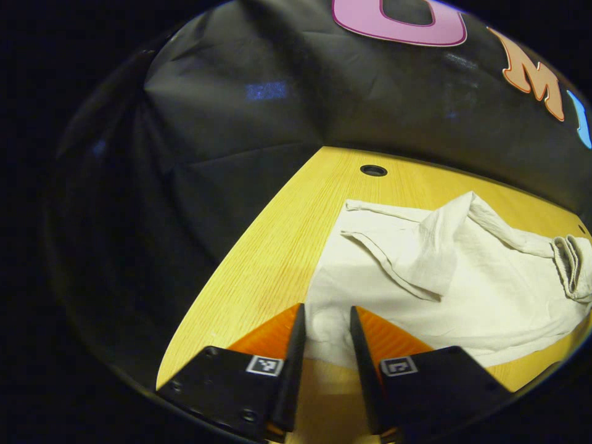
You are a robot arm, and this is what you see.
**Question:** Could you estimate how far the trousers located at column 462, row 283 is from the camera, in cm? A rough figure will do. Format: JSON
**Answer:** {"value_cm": 12}

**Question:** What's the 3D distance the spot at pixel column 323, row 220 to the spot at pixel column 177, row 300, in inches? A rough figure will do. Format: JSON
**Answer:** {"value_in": 27}

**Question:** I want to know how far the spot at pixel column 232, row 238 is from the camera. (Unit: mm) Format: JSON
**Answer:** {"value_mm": 680}

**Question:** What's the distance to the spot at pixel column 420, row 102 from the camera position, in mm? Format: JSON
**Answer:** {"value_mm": 276}

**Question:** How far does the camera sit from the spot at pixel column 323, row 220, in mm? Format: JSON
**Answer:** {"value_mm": 226}

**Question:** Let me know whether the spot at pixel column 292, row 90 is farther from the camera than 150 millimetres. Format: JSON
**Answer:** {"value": true}

